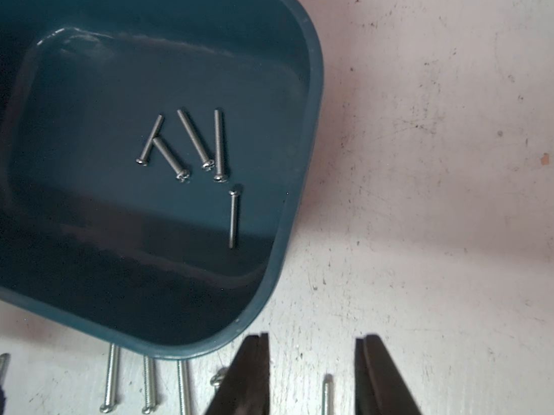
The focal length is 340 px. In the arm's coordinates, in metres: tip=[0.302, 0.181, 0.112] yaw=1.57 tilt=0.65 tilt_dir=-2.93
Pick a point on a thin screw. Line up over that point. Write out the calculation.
Thin screw: at (181, 114)
Where the gripper would land: (352, 289)
Gap right in the picture ≈ -0.111 m
Gap up in the picture ≈ 0.099 m
Picture right, in the arm's axes = (cos(yaw), sin(yaw)) = (cos(1.57), sin(1.57)) = (0.001, 1.000)
Picture up, in the arm's axes = (-sin(yaw), cos(yaw)) = (-1.000, 0.001)
Move = gap right · picture right + gap up · picture up = -0.111 · (0.001, 1.000) + 0.099 · (-1.000, 0.001) = (-0.099, -0.111) m
Target = tip + move = (0.302, 0.181) + (-0.099, -0.111) = (0.203, 0.070) m
Distance to move = √((-0.099)² + (-0.111)²) = 0.149 m
Lined up already (within 0.02 m)? 0.149 ≥ 0.02, so no
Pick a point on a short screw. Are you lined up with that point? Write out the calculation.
Short screw: at (181, 170)
Where the gripper would land: (352, 289)
Gap right in the picture ≈ -0.107 m
Gap up in the picture ≈ 0.064 m
Picture right, in the arm's axes = (cos(yaw), sin(yaw)) = (cos(1.57), sin(1.57)) = (0.001, 1.000)
Picture up, in the arm's axes = (-sin(yaw), cos(yaw)) = (-1.000, 0.001)
Move = gap right · picture right + gap up · picture up = -0.107 · (0.001, 1.000) + 0.064 · (-1.000, 0.001) = (-0.064, -0.107) m
Target = tip + move = (0.302, 0.181) + (-0.064, -0.107) = (0.238, 0.074) m
Distance to move = √((-0.064)² + (-0.107)²) = 0.125 m
Lined up (within 0.02 m)? 0.125 ≥ 0.02, so no
